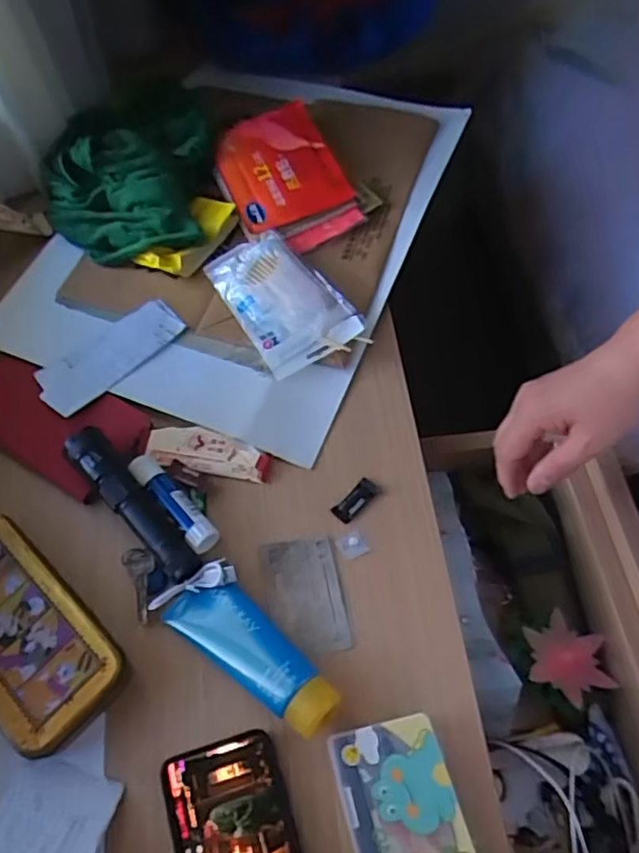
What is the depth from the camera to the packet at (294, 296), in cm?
61.5
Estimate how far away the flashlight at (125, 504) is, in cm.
51.2
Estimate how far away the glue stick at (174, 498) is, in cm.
52.4
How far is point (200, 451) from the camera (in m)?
0.551
